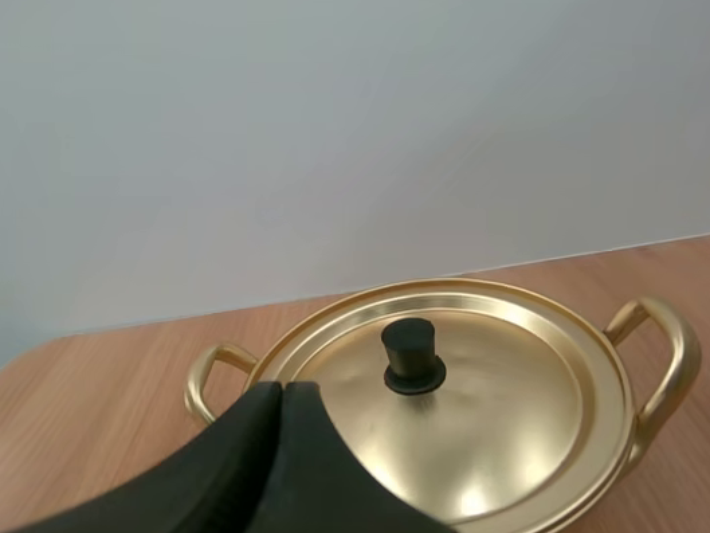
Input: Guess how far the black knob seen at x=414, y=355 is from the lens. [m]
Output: 0.215 m.
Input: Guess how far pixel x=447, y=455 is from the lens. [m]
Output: 0.192 m.
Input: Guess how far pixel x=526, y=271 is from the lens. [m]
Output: 0.414 m.
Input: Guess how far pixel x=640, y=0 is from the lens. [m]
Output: 0.339 m.
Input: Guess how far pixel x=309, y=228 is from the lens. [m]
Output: 0.415 m.
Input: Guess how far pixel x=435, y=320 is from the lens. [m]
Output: 0.273 m.
